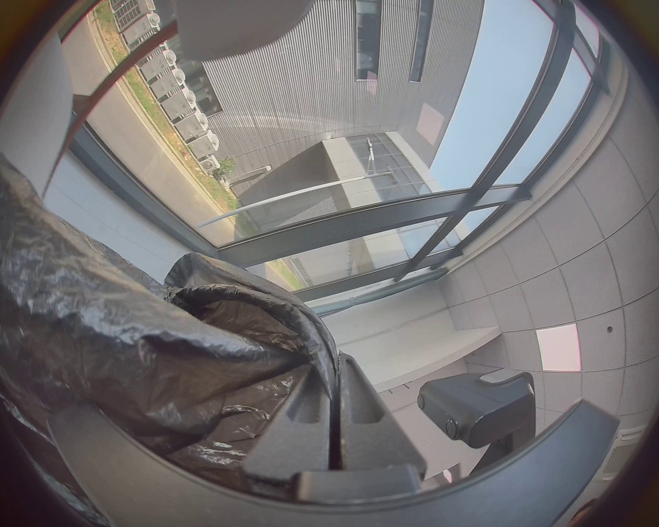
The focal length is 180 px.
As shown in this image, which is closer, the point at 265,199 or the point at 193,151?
the point at 193,151

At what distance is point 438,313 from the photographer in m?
2.355

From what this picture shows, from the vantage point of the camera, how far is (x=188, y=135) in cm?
44.2

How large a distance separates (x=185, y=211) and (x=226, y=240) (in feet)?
1.088

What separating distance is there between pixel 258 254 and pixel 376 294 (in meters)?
1.840

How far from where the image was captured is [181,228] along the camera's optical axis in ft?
2.426

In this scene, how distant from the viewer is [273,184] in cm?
83.2

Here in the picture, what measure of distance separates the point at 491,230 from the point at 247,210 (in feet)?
6.041

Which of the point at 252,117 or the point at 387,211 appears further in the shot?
the point at 387,211

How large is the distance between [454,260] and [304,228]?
1848mm

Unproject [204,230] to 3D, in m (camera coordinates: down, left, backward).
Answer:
(-0.195, 0.708, -0.874)

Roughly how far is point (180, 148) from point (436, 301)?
3.087m

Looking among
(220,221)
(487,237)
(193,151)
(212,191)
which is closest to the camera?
(193,151)

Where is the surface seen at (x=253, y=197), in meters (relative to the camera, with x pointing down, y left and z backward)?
(-0.346, 0.390, -0.850)

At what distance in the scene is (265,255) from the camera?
0.925 meters

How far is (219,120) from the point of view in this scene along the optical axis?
18.06 inches

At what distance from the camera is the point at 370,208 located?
93.3 cm

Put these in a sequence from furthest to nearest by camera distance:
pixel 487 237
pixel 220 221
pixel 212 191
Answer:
1. pixel 487 237
2. pixel 220 221
3. pixel 212 191

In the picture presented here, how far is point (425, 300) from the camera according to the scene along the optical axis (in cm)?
246.1

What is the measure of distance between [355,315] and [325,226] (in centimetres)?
194.5

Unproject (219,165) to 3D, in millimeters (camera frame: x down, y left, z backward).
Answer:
(-416, 459, -618)

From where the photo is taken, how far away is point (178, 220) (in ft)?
2.362

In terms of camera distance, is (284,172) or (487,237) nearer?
(284,172)
